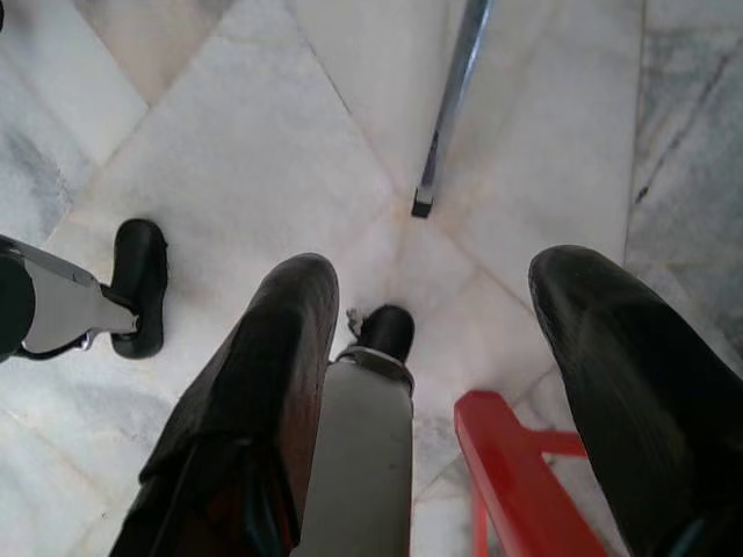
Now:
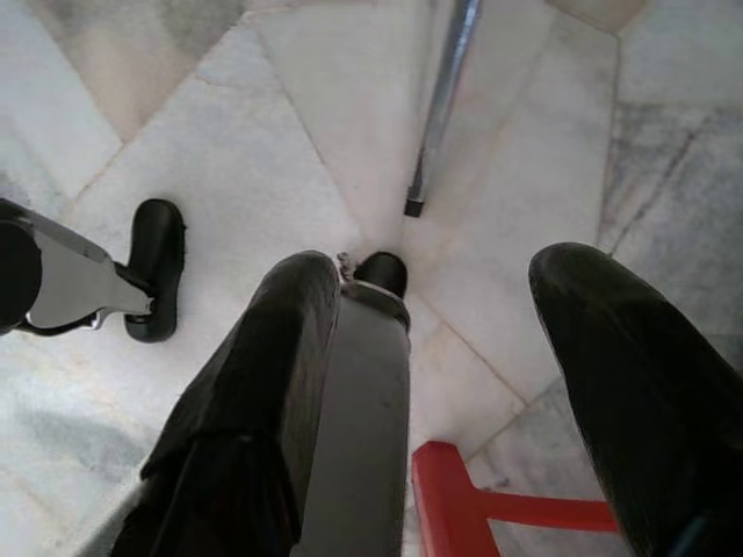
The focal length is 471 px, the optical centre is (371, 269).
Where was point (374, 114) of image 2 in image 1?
[398, 59]
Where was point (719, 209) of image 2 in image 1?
out of view
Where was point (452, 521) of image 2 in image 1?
[504, 460]
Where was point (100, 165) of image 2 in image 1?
[128, 130]
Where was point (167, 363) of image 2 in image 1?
[203, 327]
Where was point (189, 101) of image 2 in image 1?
[213, 59]
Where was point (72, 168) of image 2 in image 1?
[101, 135]
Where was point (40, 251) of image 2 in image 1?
moved
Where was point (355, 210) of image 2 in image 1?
[384, 158]
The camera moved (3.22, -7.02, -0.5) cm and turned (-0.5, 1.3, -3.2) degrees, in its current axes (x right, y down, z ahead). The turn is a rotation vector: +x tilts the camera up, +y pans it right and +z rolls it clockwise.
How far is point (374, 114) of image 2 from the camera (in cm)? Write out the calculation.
In image 1: (398, 59)
Lens distortion: small
Corrected for the turn = (398, 59) rotated by (0.5, -1.3, 3.2) degrees = (399, 56)
Disparity in y = 56 - 114 = -58 px
Pixels from centre = 56 - 269 = -213 px
Depth = (focal length * move down - pixels from centre * move ahead) / disparity = (471 * (-7.02) - (-213) * (-0.5)) / (-58) = (-3306.42 - 106.5) / (-58) = -3412.92 / (-58) = 58.8 cm
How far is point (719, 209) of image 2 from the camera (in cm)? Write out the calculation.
In image 1: out of view, so can't triangulate
Estimated depth ~ 60.5 cm
